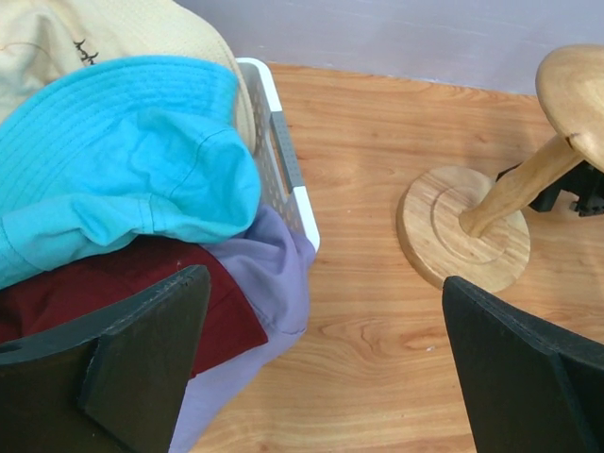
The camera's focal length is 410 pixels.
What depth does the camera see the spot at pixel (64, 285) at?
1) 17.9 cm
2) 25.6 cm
2) 25.6 cm
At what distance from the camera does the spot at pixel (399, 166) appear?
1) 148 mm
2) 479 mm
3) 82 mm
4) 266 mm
2) 479 mm
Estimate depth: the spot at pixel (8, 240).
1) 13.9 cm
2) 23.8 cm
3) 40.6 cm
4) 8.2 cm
2) 23.8 cm
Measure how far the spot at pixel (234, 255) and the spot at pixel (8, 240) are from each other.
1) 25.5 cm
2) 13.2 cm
2) 13.2 cm
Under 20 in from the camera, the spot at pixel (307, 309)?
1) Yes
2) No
1) Yes
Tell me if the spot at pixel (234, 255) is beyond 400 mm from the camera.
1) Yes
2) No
2) No
